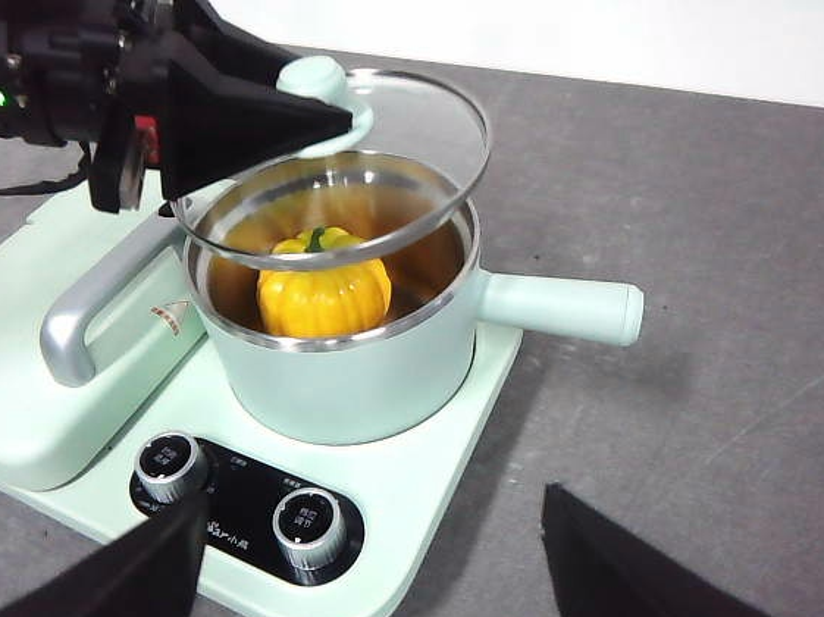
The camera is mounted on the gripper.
Prompt: Compute the up-down displacement of the lid at 357,168 from the gripper's pointing axis in the gripper frame.
Response: Shift 0.031 metres up to line up.

Prompt: Need the left-right offset of the glossy yellow pumpkin wrt the fingertips.
Response: Roughly 0.018 metres to the left.

Prompt: How far forward must the end effector still travel before its fingertips draw level with the glossy yellow pumpkin?
Response: Something like 0.258 metres.

Prompt: Suppose you drive the end effector forward by 0.16 metres. Would you still come up short of the lid at 357,168? Yes or no?
Response: yes

Prompt: What left-right shift would put the TCP in line with the lid at 357,168?
Response: About 0.009 metres to the left.

